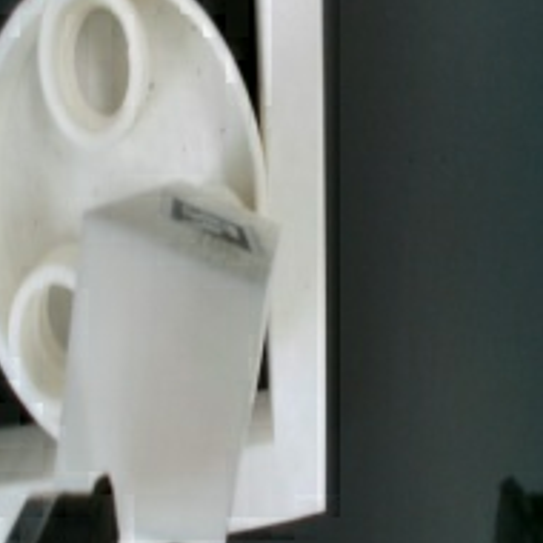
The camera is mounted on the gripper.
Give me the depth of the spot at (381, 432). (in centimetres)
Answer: Approximately 21.2 cm
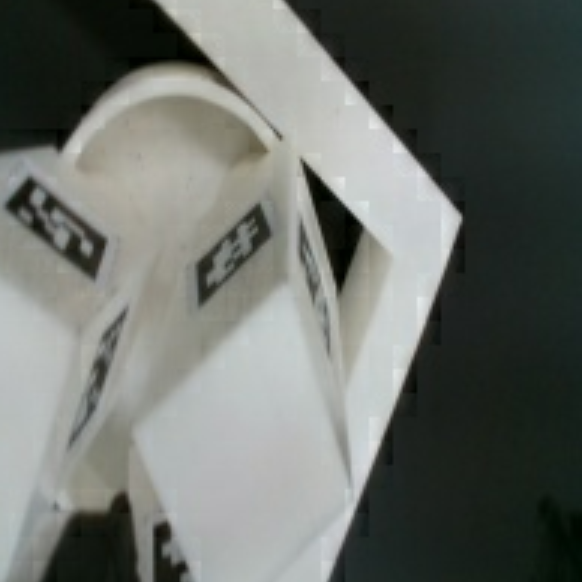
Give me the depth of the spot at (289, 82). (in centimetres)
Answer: Approximately 15.0 cm
